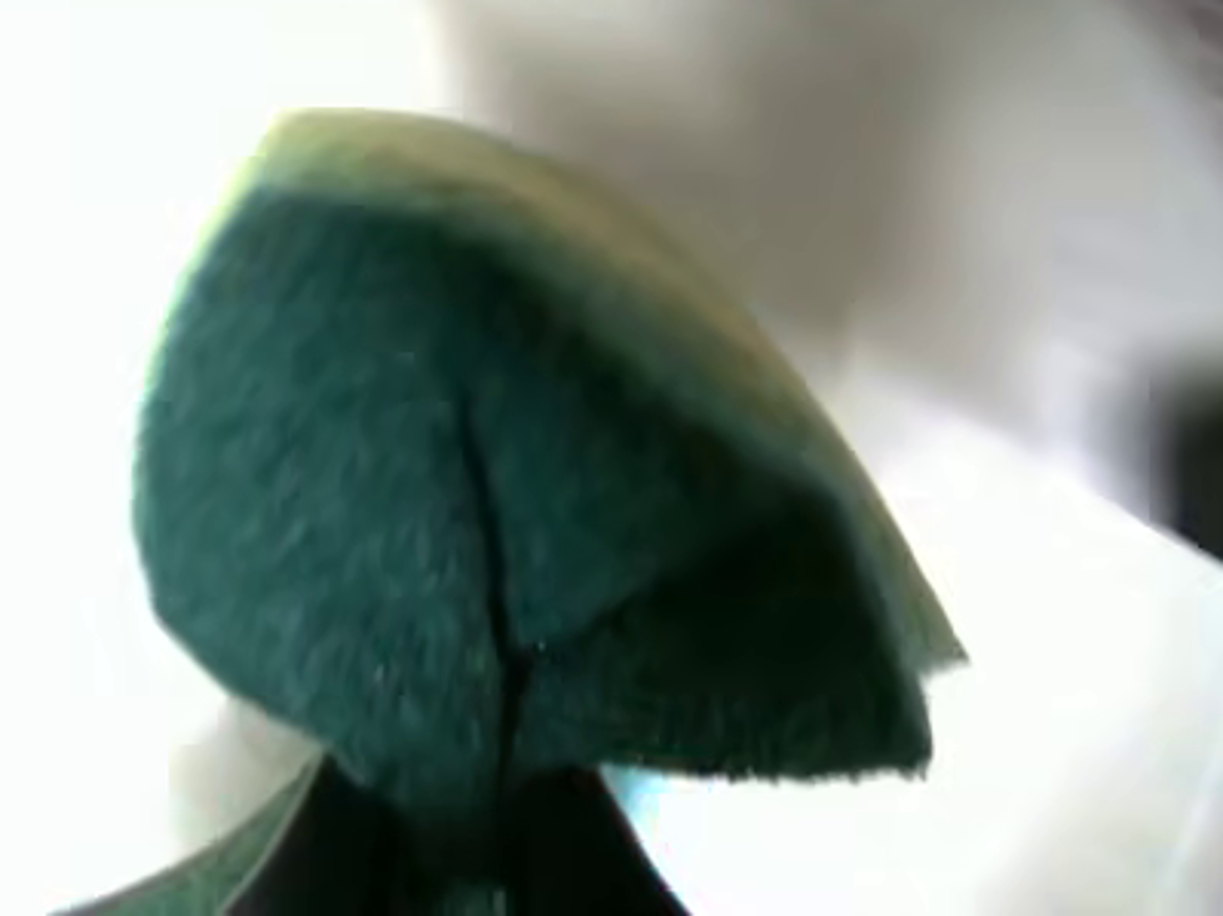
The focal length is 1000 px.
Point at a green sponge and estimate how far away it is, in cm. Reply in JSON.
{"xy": [519, 537], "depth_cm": 7.9}
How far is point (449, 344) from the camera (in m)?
0.082
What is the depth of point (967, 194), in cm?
11.5
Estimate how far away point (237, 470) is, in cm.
8.3
